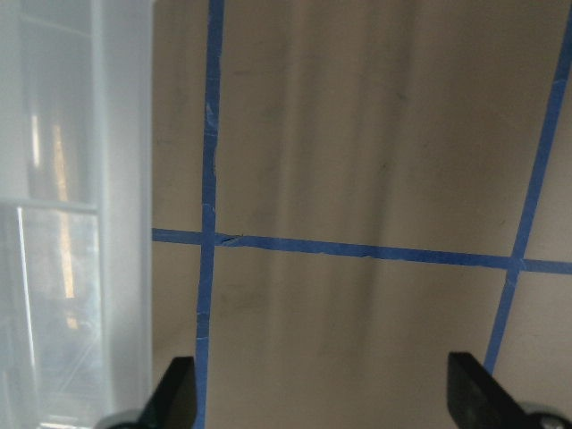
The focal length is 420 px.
1. Depth to the point at x=177, y=374, please. Use centimetres.
13
2. In this picture, how far from the camera is the point at x=224, y=264 (centimetres)?
32
3. does the point at x=271, y=171 sit further than 18 cm away from the lens
Reply YES or NO.
YES
